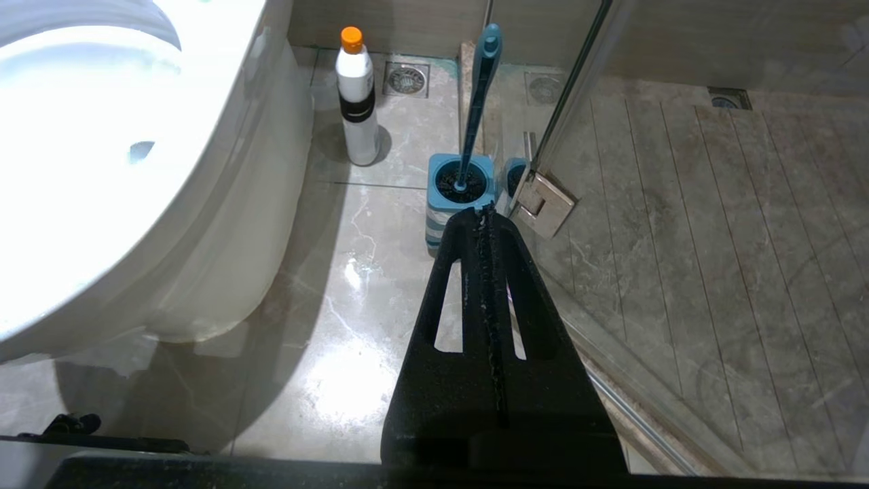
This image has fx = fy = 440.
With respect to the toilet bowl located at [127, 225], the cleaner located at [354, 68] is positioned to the right in the frame.
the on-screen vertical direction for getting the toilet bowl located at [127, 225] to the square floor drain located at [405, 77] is up
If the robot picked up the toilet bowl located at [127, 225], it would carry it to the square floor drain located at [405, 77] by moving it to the right in the frame.
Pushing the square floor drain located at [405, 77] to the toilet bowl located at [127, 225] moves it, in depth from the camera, closer
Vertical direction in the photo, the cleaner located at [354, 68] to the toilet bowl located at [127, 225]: down.
